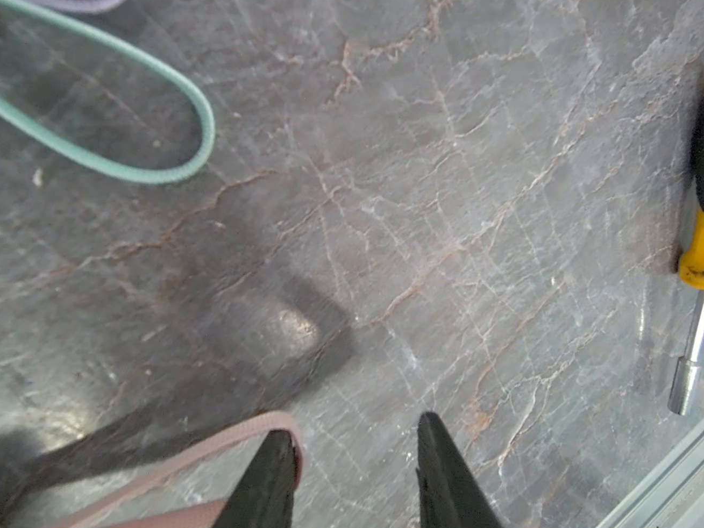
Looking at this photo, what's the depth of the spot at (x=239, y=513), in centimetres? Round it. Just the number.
7
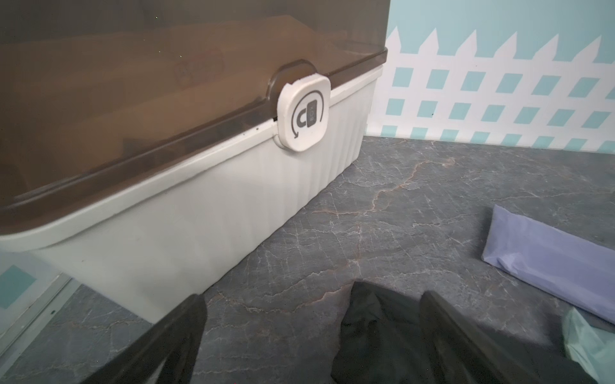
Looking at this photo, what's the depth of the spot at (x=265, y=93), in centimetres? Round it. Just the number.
14
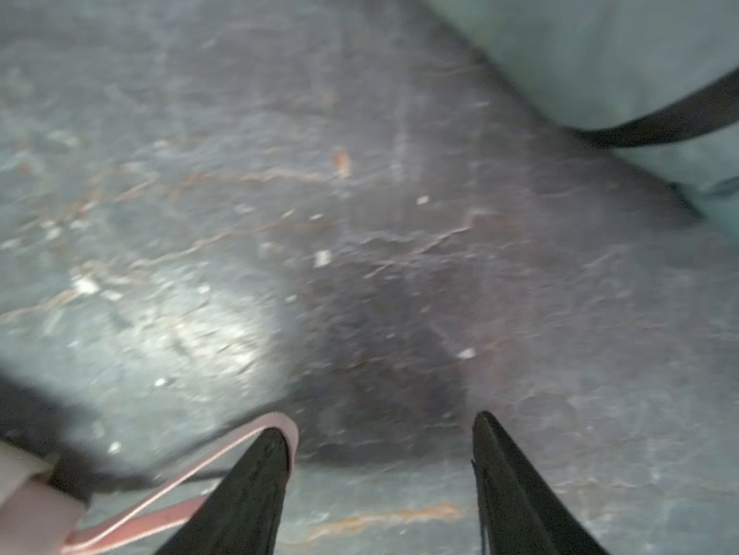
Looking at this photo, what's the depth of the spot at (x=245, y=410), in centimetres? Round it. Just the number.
10
